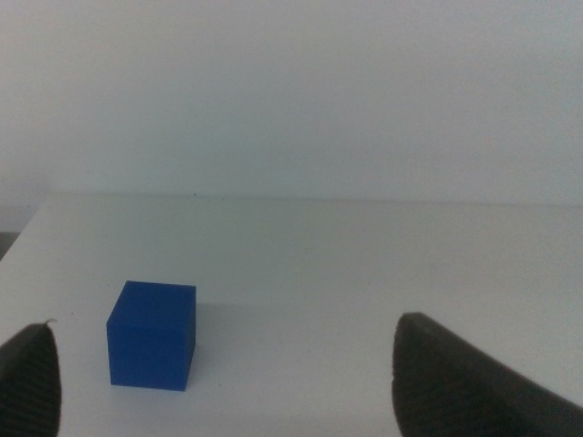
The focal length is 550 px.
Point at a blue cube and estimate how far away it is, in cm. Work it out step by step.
Location: (152, 331)
Opposite edges: (146, 386), (155, 283)
Size in pixels = √((155 − 146)² + (386 − 283)²) = 103 px
Real size ≈ 6.8 cm
Distance from the camera = focal length × real size / size in pixels = 550 × 6.8 / 103 = 36.3 cm
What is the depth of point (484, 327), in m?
0.429
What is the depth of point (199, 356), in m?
0.395
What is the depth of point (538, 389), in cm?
8.3
